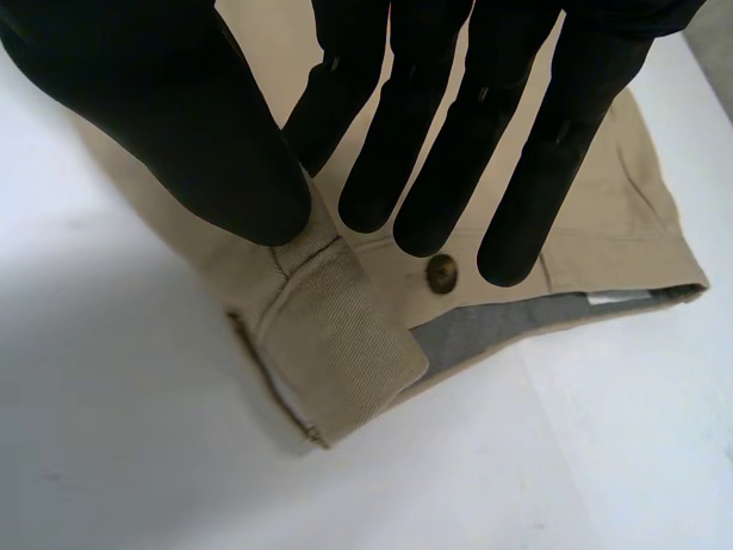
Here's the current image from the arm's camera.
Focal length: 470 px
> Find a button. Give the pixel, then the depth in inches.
column 442, row 271, 9 inches
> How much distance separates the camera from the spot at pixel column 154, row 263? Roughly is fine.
6 inches
